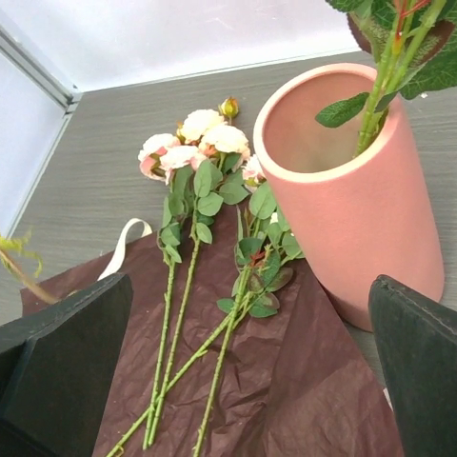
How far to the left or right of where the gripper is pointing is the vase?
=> right by 5.9 cm
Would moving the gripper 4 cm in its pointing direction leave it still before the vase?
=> yes
